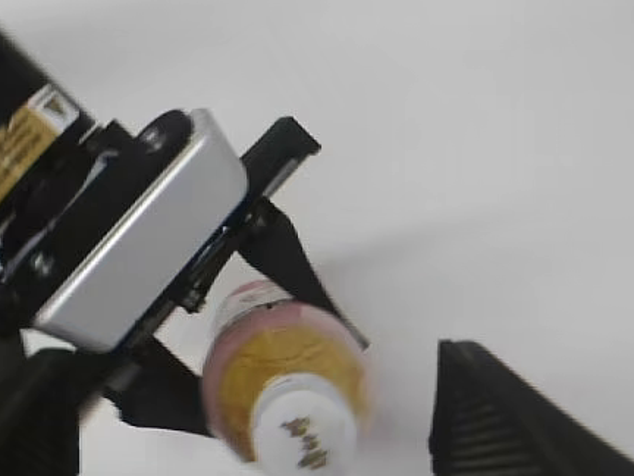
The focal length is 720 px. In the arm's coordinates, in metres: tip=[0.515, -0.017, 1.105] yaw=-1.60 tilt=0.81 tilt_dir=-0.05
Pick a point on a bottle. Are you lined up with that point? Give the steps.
Bottle: at (283, 387)
Going straight down, the gripper lands at: (249, 451)
Offset right in the image ≈ 0.010 m
Offset up in the image ≈ 0.017 m
Image right, in the arm's axes = (cos(yaw), sin(yaw)) = (cos(-1.60), sin(-1.60)) = (-0.029, -1.000)
Image up, in the arm's axes = (-sin(yaw), cos(yaw)) = (1.000, -0.029)
Move = offset right * image right + offset up * image up = 0.010 * (-0.029, -1.000) + 0.017 * (1.000, -0.029) = (0.017, -0.010) m
Target = tip + move = (0.515, -0.017) + (0.017, -0.010) = (0.532, -0.027) m
Distance to move = sqrt(0.017^2 + (-0.010)^2) = 0.01972 m
Lined up (within 0.02 m)? 0.01972 < 0.02, so yes
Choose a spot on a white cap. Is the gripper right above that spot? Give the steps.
White cap: at (303, 419)
Going straight down, the gripper lands at: (249, 451)
Offset right in the image ≈ 0.015 m
Offset up in the image ≈ 0.007 m
Image right, in the arm's axes = (cos(yaw), sin(yaw)) = (cos(-1.60), sin(-1.60)) = (-0.029, -1.000)
Image up, in the arm's axes = (-sin(yaw), cos(yaw)) = (1.000, -0.029)
Move = offset right * image right + offset up * image up = 0.015 * (-0.029, -1.000) + 0.007 * (1.000, -0.029) = (0.007, -0.015) m
Target = tip + move = (0.515, -0.017) + (0.007, -0.015) = (0.522, -0.032) m
Distance to move = sqrt(0.007^2 + (-0.015)^2) = 0.017 m
Lined up (within 0.02 m)? 0.017 < 0.02, so yes
